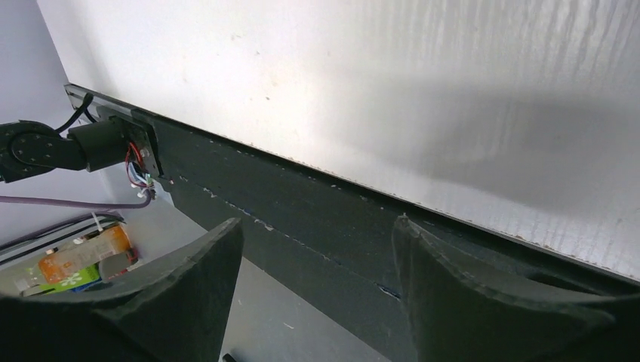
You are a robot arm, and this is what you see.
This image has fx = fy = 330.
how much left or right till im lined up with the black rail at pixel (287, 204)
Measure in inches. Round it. That's 1 inch to the left.
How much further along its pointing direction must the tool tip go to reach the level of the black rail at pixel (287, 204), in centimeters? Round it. Something like 7 centimeters.
